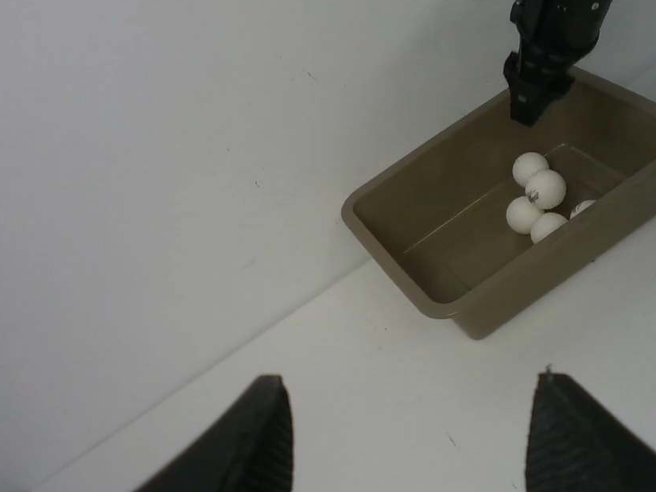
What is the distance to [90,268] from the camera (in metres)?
0.70

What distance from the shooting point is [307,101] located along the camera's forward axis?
0.70 metres

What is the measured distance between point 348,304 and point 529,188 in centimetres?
23.1

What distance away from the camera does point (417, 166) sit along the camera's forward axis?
2.492 ft

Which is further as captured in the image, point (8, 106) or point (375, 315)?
point (375, 315)

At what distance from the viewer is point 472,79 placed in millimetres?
758

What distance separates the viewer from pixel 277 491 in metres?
0.11

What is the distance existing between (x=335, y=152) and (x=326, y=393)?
24.4 centimetres

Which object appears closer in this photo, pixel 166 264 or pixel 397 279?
pixel 397 279

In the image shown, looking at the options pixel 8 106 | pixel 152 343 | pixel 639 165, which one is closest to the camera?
pixel 8 106

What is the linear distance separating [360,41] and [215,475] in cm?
64.2

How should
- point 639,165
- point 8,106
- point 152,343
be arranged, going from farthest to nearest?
point 152,343
point 639,165
point 8,106

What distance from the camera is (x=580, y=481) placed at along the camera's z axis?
0.289 feet

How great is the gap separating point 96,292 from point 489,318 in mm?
374

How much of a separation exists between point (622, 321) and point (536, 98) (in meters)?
0.21

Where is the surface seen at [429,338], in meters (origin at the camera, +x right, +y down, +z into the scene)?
(0.101, 0.092, 0.704)

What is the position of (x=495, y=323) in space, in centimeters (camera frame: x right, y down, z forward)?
(15.7, 7.3, 66.2)

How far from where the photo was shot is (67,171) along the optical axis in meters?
0.64

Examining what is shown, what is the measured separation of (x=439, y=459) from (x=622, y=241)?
0.915ft

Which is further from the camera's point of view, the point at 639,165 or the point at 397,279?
the point at 639,165

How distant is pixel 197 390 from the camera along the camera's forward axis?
796mm

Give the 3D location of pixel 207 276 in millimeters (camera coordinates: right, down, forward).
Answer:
(-123, 31, 753)

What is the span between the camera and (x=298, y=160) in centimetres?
72.7
